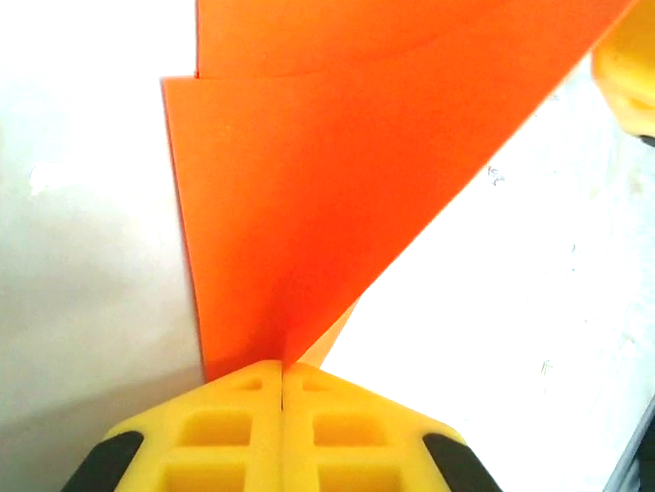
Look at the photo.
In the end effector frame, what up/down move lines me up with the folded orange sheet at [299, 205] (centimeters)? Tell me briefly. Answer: 3.4 cm up in the tool frame.
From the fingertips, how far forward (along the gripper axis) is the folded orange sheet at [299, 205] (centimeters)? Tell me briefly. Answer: The folded orange sheet at [299, 205]: 1.6 cm.
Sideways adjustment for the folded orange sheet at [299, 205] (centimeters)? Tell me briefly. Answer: Roughly 0.3 cm right for the folded orange sheet at [299, 205].
